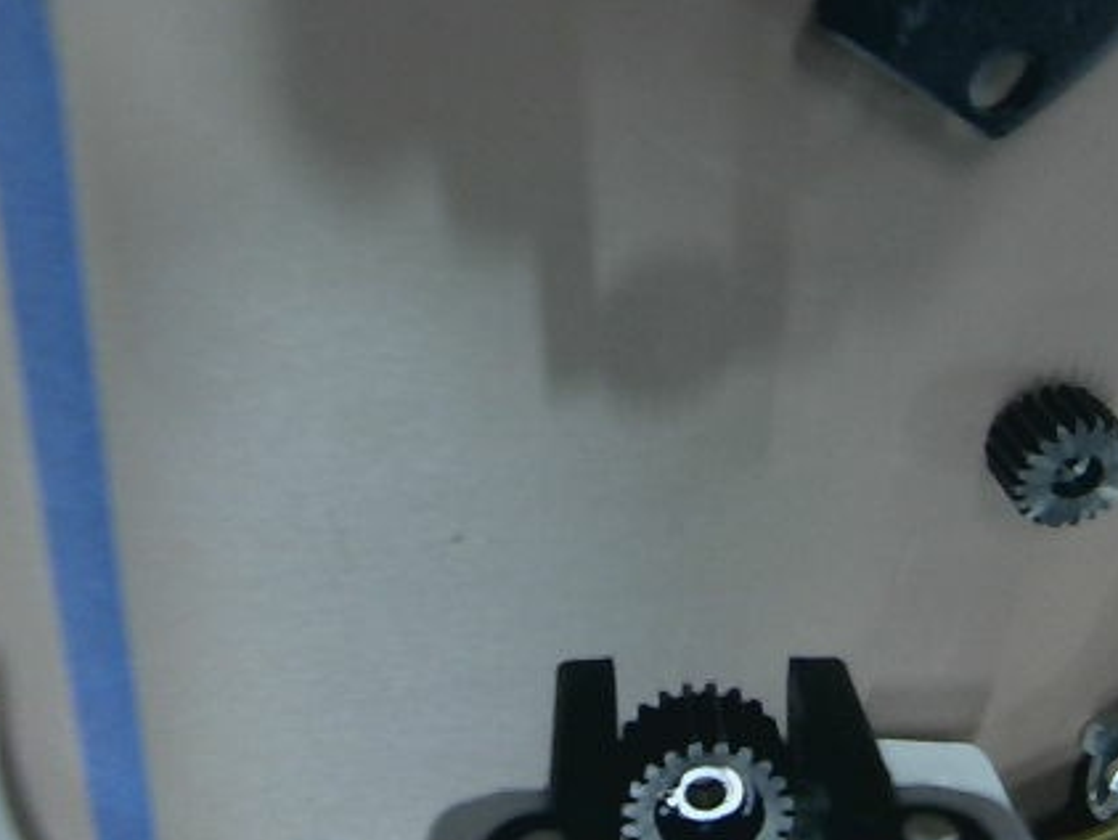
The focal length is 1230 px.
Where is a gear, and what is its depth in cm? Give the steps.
Position in the image: (1061, 454)
Edge pixels: (1022, 395), (1100, 511)
Size in pixels = sqrt((1100 - 1022)**2 + (511 - 395)**2) = 140 px
True size ~ 2.3 cm
Distance = focal length * true size / size in pixels = 1230 * 2.3 / 140 = 20.2 cm
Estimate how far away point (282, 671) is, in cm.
20.3
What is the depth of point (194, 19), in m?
0.15
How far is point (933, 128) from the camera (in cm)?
17.6
